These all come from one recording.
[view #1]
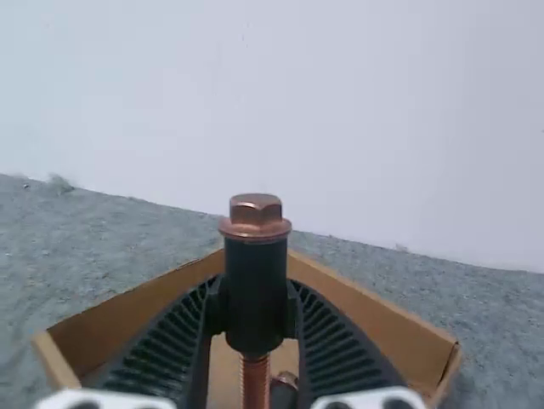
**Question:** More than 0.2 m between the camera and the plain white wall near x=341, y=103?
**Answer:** yes

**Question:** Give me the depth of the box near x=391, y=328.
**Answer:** 0.232 m

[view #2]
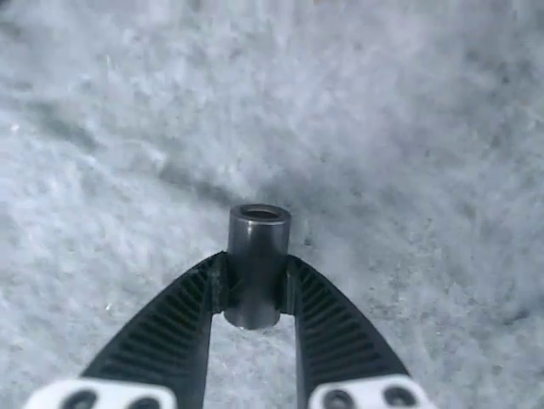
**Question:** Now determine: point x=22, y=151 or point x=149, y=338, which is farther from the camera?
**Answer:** point x=22, y=151

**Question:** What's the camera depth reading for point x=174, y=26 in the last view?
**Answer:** 0.112 m

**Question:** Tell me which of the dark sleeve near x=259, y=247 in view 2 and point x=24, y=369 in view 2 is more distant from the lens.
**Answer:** point x=24, y=369 in view 2

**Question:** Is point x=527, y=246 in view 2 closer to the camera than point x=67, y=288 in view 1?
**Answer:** yes

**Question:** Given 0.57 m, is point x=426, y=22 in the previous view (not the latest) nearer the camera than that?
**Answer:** yes

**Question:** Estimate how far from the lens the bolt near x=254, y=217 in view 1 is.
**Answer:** 0.110 m

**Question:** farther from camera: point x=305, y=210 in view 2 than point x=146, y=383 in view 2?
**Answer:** yes

